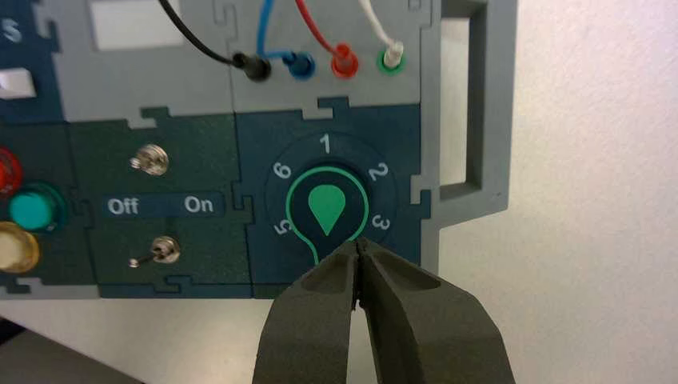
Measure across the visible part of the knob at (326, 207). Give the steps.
Real span ≈ 4.2 cm
Endpoints: (292, 229), (363, 184)
Span in pixels = √((363 - 292)² + (229 - 184)²) = 84 px
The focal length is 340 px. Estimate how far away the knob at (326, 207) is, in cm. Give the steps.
Distance from the camera = focal length × real span / span in pixels = 340 × 4.2 / 84 = 17.0 cm
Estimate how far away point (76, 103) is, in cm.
18.9
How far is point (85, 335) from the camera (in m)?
0.321
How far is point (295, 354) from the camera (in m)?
0.069
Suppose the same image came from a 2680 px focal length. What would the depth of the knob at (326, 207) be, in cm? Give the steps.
Distance from the camera = focal length × real span / span in pixels = 2680 × 4.2 / 84 = 134.0 cm
